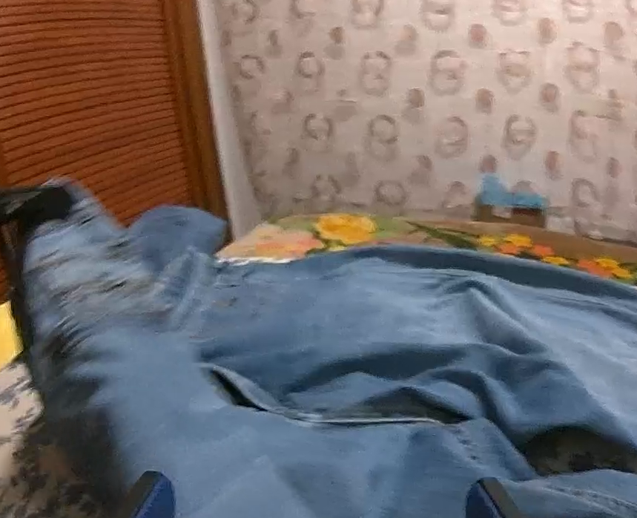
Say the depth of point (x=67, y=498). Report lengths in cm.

23.2 centimeters

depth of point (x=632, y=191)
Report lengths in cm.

171.4 centimeters

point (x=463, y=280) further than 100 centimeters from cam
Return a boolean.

false

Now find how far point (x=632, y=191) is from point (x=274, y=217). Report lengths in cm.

183.1 centimeters

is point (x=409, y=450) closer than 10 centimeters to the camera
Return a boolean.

false

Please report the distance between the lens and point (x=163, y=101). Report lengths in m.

1.290 meters

